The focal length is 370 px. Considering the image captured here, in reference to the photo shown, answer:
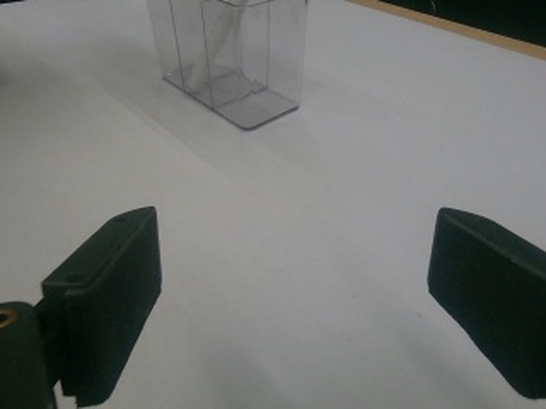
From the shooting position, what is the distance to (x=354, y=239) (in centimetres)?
20.4

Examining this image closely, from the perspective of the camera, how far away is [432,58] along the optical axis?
385 mm

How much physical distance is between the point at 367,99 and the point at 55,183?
24.9 cm

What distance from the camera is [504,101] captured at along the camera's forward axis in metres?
0.324

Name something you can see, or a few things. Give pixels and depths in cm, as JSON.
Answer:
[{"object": "box", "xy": [251, 51], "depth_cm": 25.7}]

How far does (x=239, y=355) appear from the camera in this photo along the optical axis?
0.155 metres

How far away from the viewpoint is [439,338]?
0.164 m

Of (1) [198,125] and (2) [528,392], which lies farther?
(1) [198,125]

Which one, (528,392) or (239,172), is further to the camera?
(239,172)

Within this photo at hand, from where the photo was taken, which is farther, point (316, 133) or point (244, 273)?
point (316, 133)

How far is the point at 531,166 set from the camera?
260 millimetres

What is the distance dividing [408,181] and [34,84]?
1.069 ft

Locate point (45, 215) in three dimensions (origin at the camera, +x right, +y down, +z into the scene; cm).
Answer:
(-13.2, 0.6, 20.8)

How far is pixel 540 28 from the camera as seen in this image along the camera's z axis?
4.963ft

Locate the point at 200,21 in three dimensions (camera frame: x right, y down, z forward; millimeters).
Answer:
(-51, -130, 258)

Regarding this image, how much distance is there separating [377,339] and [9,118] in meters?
0.306

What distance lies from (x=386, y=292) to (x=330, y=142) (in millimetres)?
126

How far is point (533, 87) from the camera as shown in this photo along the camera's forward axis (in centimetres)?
34.4
